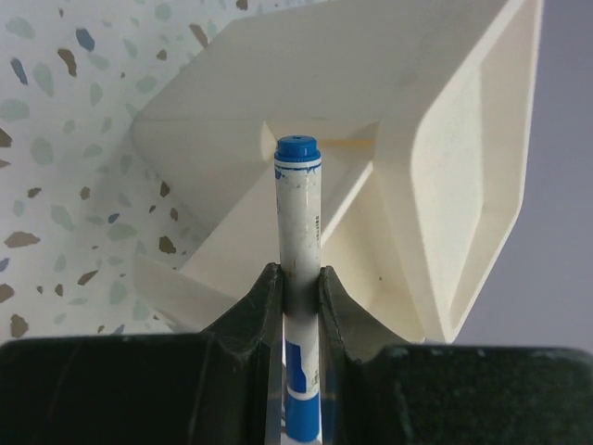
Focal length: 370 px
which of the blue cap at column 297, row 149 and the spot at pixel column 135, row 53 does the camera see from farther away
spot at pixel column 135, row 53
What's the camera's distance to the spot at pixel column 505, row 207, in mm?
413
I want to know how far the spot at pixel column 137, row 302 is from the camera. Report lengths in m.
0.349
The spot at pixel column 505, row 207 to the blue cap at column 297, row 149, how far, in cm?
37.7
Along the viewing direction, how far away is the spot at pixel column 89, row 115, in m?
0.285
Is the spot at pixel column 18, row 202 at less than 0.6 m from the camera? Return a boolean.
True
